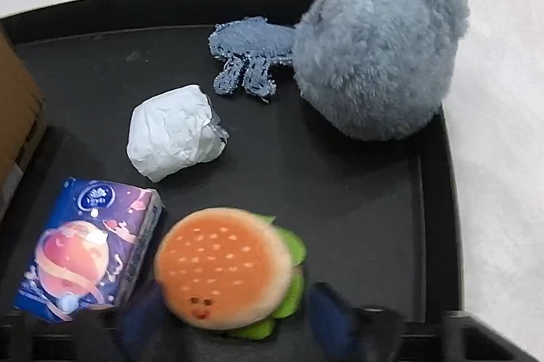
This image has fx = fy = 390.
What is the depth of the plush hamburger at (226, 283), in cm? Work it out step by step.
Physical size ≈ 4.3 cm
Edges: (215, 330), (244, 210)
Apparent size = √((244 - 215)² + (330 - 210)²) = 123 px
Depth = focal length × physical size / apparent size = 390 × 4.3 / 123 = 13.6 cm
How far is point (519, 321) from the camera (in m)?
0.14
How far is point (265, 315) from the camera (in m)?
0.12
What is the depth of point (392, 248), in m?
0.17
